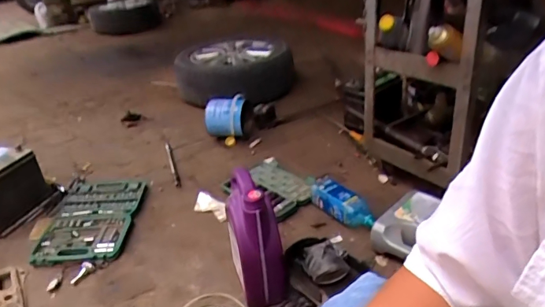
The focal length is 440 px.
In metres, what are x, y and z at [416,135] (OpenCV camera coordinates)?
(0.440, -0.054, 1.348)

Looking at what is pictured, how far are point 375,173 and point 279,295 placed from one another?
0.625 m

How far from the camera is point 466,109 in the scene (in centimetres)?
107.8

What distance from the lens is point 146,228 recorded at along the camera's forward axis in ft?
4.138

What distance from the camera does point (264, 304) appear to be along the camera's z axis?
98.3 cm

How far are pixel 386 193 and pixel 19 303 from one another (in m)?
1.028

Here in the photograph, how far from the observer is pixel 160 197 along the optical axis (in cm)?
138.7

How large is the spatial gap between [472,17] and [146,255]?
986 millimetres

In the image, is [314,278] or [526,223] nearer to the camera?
[526,223]

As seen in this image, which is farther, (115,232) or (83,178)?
(83,178)

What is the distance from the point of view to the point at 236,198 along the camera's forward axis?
3.055 ft

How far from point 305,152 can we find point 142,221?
0.624 meters

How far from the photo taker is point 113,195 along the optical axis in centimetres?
135.7

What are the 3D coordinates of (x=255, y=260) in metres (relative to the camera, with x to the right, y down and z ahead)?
(-0.036, 0.225, 0.929)

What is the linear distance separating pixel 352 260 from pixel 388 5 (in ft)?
2.531

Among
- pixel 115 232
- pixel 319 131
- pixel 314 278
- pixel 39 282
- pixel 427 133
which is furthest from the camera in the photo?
pixel 319 131

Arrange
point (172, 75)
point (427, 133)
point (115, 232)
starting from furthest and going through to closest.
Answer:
point (172, 75)
point (427, 133)
point (115, 232)

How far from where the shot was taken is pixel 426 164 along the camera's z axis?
1.207m

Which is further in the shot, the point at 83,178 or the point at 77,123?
the point at 77,123

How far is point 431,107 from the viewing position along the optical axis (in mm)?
1476

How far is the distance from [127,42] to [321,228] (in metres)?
1.935

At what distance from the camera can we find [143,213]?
51.60 inches

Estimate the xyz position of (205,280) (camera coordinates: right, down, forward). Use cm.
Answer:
(-16.9, 32.3, 111.8)
